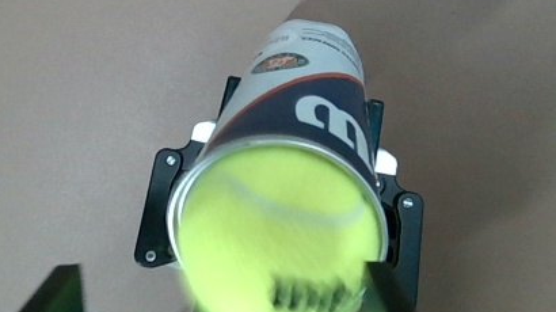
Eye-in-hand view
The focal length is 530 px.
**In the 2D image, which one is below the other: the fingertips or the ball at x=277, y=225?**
The fingertips

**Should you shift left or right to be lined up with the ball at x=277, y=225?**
Right

